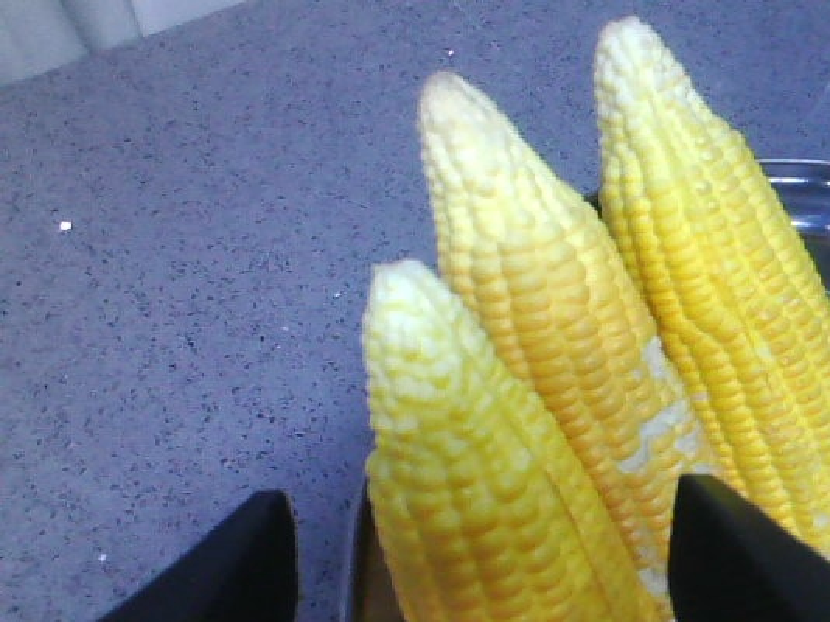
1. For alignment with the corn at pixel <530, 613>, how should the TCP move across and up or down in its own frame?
Right: 0.9cm, down: 2.3cm.
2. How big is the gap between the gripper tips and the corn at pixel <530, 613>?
Around 2.6cm.
